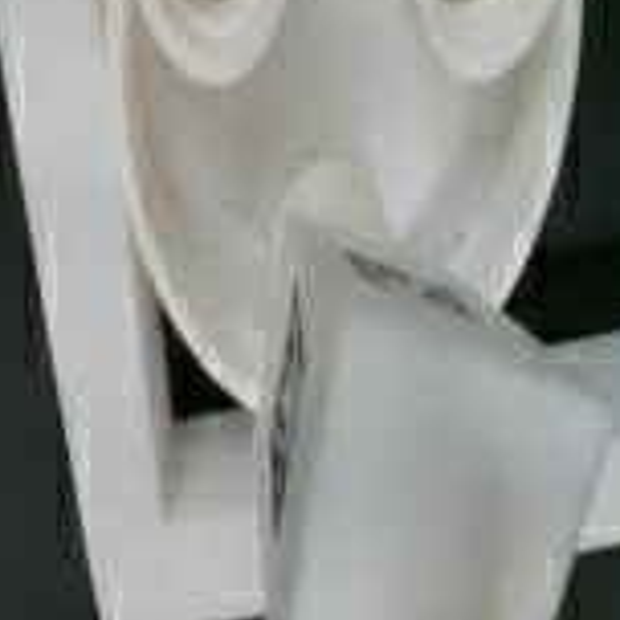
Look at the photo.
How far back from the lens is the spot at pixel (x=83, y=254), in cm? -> 14.6 cm
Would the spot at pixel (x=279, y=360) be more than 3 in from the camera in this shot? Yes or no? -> Yes
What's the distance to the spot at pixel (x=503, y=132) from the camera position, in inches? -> 6.7 in
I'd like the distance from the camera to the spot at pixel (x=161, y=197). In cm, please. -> 15.8 cm
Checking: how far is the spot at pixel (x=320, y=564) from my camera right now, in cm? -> 8.4 cm
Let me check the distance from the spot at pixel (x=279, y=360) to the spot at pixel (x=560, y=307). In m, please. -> 0.112 m
